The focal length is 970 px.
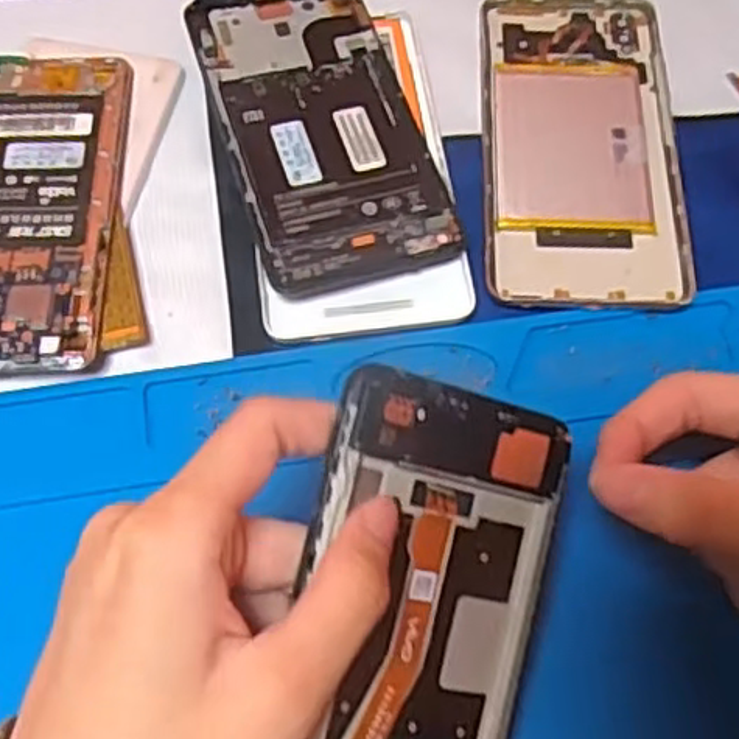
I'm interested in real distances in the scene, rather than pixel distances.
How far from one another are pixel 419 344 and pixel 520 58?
0.466 feet

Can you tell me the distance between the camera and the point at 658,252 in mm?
362

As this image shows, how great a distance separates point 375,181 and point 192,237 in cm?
7.3

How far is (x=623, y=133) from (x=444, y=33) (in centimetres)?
8.8

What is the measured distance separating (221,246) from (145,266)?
30 mm

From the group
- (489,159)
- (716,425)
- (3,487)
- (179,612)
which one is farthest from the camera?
(489,159)

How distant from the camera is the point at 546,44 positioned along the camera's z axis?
40.9cm

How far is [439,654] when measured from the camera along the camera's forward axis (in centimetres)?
25.5

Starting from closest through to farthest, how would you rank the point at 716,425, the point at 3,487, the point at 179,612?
the point at 179,612, the point at 716,425, the point at 3,487

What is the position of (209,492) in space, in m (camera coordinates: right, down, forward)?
(-0.034, 0.026, 0.208)

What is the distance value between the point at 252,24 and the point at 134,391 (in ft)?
0.546

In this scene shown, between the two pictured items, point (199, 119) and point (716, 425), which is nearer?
point (716, 425)

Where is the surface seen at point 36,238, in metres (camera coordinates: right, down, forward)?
(-0.121, -0.048, 0.349)

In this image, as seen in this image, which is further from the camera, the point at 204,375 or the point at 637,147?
the point at 637,147

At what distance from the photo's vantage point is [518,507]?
26.5cm

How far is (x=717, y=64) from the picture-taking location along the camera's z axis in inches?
16.06

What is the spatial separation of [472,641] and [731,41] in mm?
288

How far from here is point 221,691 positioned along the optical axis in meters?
0.198

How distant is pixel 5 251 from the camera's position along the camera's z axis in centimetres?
34.4

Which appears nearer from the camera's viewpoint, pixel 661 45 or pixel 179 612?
pixel 179 612

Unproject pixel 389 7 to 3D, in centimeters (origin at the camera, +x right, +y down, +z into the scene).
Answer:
(0.9, -15.6, 41.5)

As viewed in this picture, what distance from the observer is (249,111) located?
0.376 m

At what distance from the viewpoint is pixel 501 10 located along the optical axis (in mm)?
418
